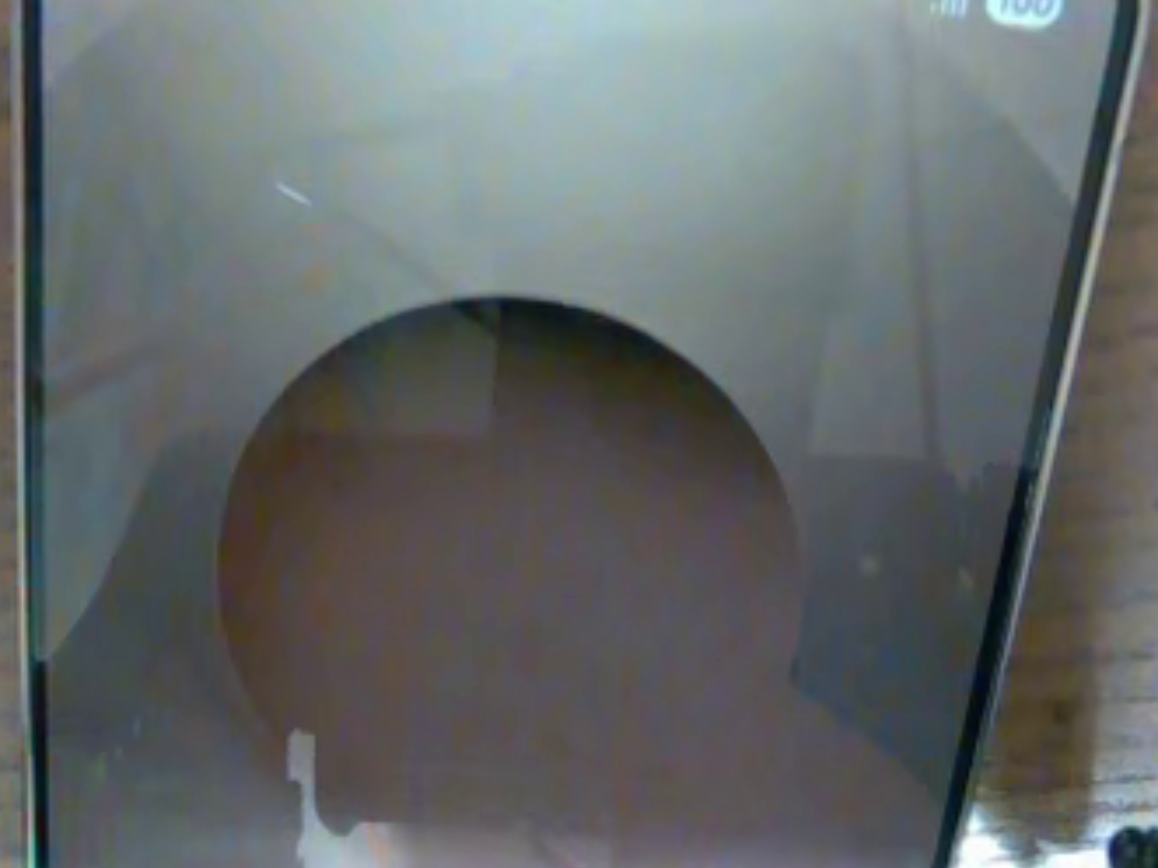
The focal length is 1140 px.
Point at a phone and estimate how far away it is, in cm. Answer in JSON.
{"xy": [568, 176], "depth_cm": 8.0}
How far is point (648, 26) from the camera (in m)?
0.077
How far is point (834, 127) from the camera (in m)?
0.079
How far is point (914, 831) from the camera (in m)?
0.096
